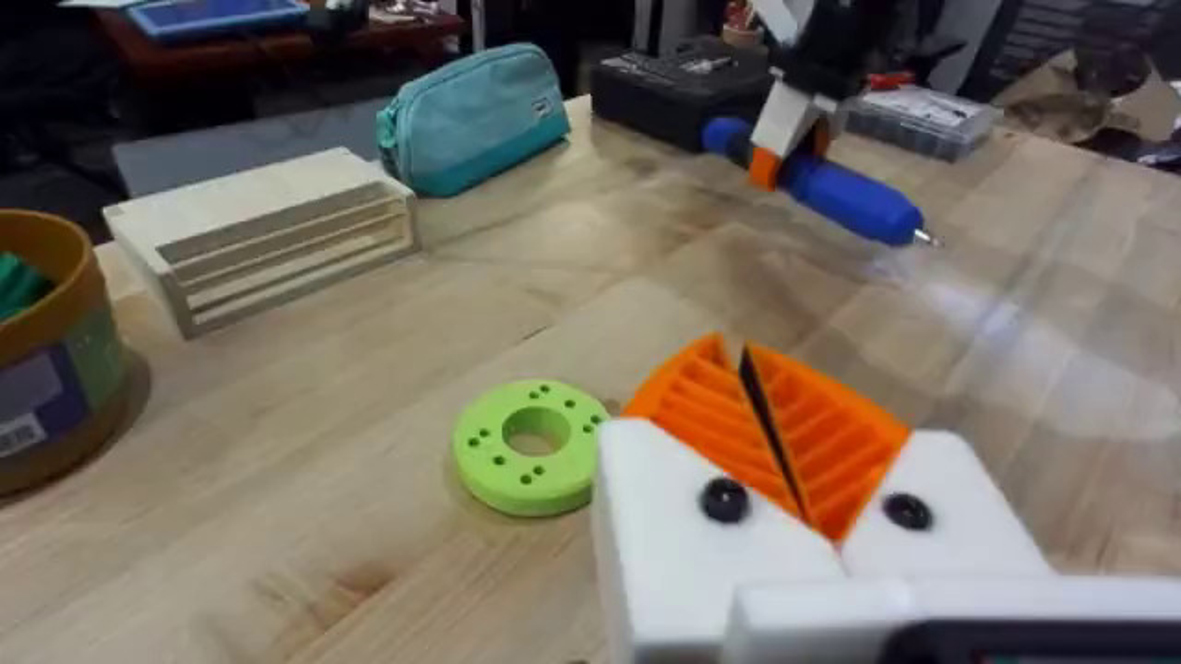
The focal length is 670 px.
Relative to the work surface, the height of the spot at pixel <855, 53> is 16.6 cm.
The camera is 28.7 cm above the work surface.
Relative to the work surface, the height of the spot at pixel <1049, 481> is 0.0 cm.
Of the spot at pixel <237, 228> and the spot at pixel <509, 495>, the spot at pixel <509, 495> is lower.
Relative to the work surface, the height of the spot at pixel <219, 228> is 5.1 cm.
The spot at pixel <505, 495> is 1.7 cm above the work surface.
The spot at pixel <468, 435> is 2.0 cm above the work surface.
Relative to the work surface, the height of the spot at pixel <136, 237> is 5.2 cm.
